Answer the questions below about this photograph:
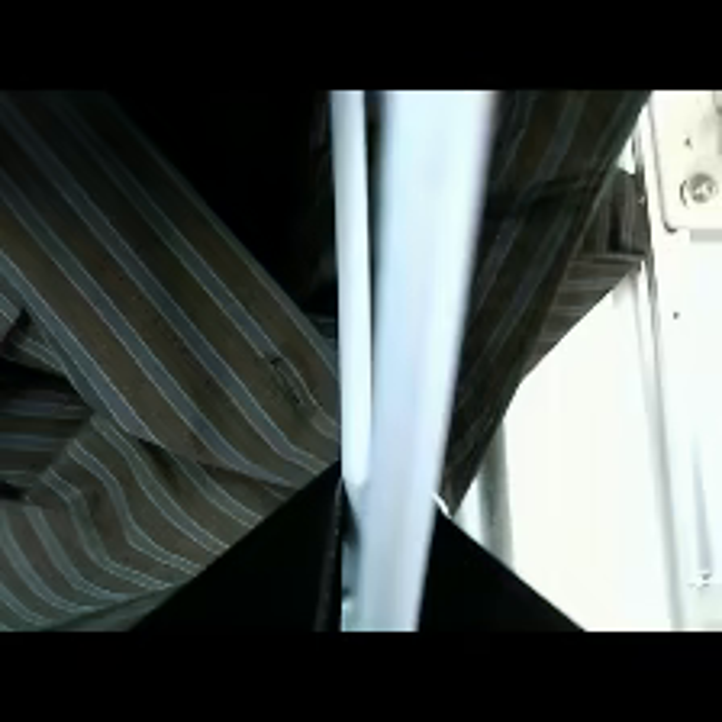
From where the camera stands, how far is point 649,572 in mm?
343

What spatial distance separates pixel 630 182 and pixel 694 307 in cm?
6.5

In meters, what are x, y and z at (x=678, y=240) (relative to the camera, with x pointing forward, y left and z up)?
(0.347, -0.153, 0.060)

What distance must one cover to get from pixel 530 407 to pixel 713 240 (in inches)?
4.70

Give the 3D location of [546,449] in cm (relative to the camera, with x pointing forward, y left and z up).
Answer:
(33.4, -9.0, -3.3)

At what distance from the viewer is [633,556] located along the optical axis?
13.47 inches

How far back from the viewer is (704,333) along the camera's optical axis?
0.356m

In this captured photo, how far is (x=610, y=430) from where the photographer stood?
1.129 ft

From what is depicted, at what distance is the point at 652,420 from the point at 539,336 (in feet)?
0.260

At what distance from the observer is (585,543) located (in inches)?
13.22

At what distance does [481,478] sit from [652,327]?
10.7 cm

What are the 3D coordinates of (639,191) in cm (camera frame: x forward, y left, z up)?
(34.2, -13.4, 8.1)

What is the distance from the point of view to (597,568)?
1.105ft

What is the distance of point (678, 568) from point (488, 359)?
0.444ft

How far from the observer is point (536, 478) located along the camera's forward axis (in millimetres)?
332

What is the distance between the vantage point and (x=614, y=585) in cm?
33.8

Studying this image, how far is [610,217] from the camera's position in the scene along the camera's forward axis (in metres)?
0.339

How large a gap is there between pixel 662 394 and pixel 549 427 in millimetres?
57
